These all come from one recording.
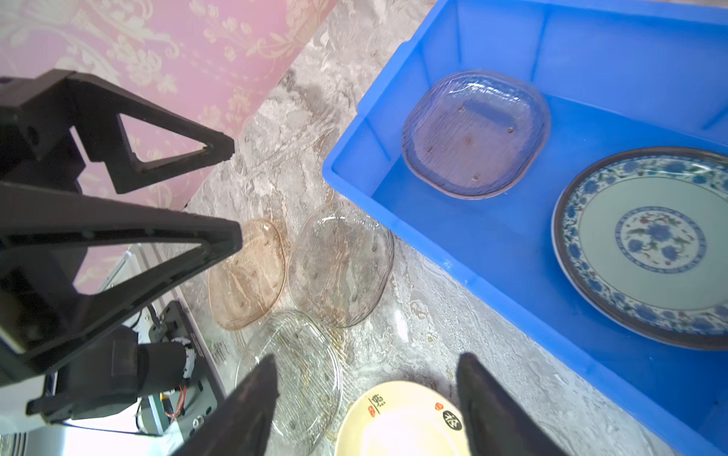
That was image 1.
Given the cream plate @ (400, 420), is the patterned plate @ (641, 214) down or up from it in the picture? Up.
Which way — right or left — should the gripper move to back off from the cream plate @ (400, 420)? Left.
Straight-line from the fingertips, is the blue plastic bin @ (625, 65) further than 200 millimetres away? Yes.
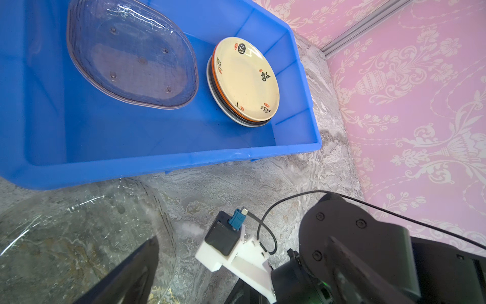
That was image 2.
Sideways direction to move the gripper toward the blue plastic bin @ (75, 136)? Left.
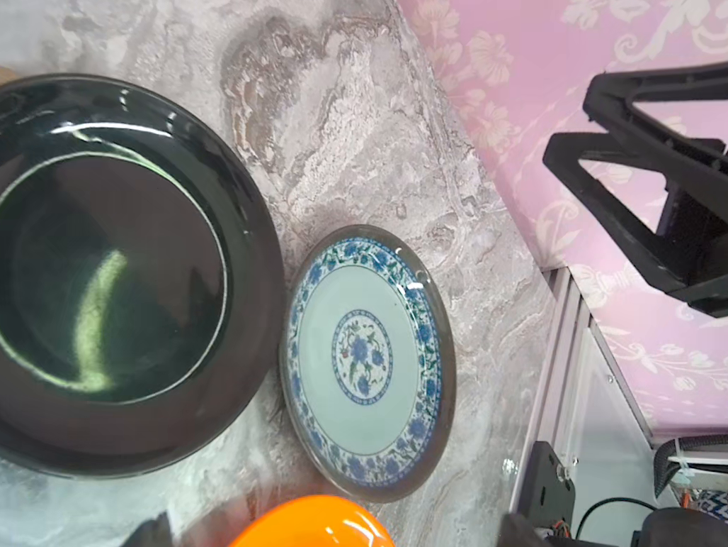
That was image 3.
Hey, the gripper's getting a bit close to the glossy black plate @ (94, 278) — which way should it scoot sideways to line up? Left.
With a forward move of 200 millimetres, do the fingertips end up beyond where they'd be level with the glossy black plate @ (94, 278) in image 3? Yes.
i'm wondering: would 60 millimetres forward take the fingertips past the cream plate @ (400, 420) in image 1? No.
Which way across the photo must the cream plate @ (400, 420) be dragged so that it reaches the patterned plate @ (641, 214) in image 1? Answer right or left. Right.
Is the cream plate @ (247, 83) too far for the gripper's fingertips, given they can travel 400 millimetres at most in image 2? No.
